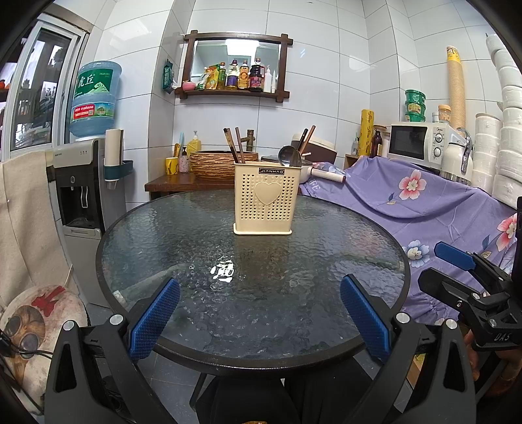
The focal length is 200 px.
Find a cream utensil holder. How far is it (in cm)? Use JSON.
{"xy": [263, 199], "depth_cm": 42.3}
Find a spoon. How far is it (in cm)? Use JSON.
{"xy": [287, 155], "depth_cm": 44.9}
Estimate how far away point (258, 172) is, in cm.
39.9
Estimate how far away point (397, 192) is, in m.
0.826
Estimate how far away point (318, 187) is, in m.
0.991
